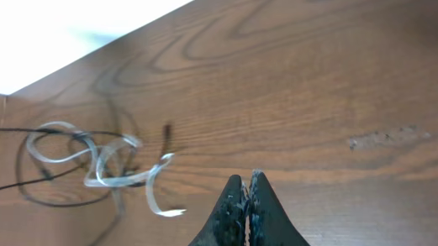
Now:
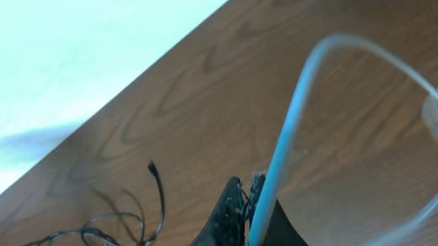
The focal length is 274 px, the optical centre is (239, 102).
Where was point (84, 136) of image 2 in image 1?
[140, 39]
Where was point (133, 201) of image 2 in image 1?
[176, 124]
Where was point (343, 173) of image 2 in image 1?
out of view
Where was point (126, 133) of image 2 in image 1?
[188, 47]
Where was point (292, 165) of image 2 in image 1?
[400, 146]
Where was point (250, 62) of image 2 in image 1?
out of view
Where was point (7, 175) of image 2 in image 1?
[56, 57]
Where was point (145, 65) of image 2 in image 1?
out of view
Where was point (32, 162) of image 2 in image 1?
[81, 52]
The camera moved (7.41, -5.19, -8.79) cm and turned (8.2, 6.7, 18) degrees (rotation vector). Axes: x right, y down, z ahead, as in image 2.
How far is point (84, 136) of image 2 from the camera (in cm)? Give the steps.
Match in image 1: (140, 39)
Lens distortion: small
Corrected for the turn = (140, 39) rotated by (-8.2, -6.7, -18) degrees = (95, 116)
Parallax in y = 116 - 136 = -20 px
Pixels from centre = 116 - 102 = 14 px
Depth = (focal length × move down - pixels from centre × move ahead) / parallax = (274 × (-5.19) - 14 × (-8.79)) / (-20) = (-1422.06 - (-123.06)) / (-20) = -1299 / (-20) = 65.0 cm
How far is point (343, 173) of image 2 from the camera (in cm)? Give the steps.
Match in image 1: out of view, so can't triangulate
Depth by eye ≈ 35.8 cm
